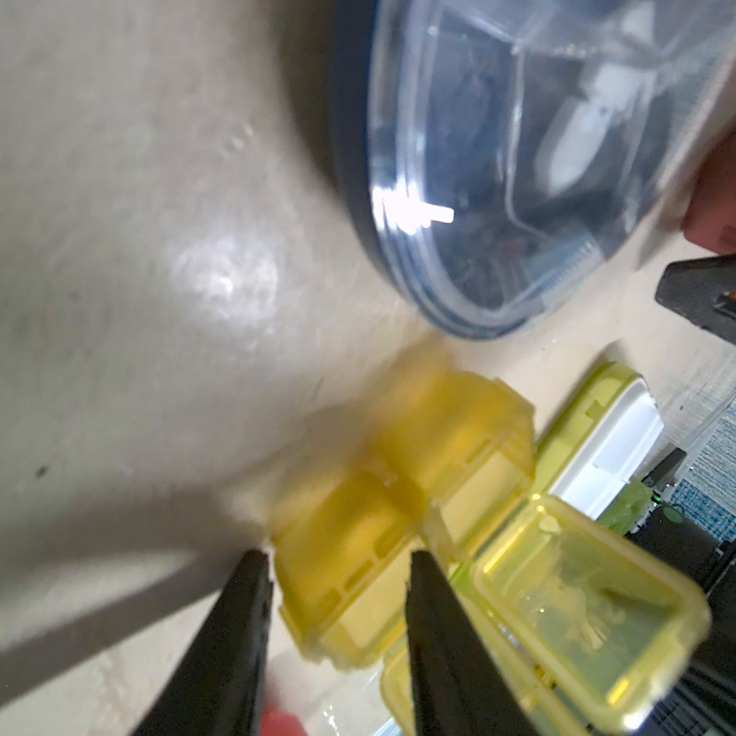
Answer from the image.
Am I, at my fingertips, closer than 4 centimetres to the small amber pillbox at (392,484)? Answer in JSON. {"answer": true}
